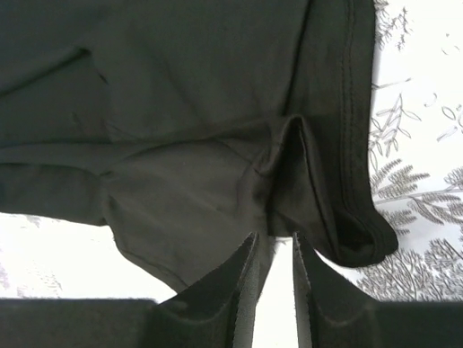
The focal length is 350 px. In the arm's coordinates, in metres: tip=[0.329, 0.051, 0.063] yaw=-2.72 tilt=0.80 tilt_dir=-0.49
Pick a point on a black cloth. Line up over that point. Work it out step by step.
Black cloth: at (181, 111)
Where the gripper would land: (303, 222)
Error right in the image ≈ -0.102 m
Error up in the image ≈ 0.049 m
Image right, in the arm's axes = (cos(yaw), sin(yaw)) = (cos(-2.72), sin(-2.72)) = (-0.912, -0.409)
Image up, in the arm's axes = (-sin(yaw), cos(yaw)) = (0.409, -0.912)
Move = error right × image right + error up × image up = -0.102 × (-0.912, -0.409) + 0.049 × (0.409, -0.912) = (0.113, -0.003) m
Target = tip + move = (0.329, 0.051) + (0.113, -0.003) = (0.442, 0.048) m
Distance to move = √(0.113² + (-0.003)²) = 0.113 m
Lined up to begin with (within 0.02 m)? 0.113 ≥ 0.02, so no
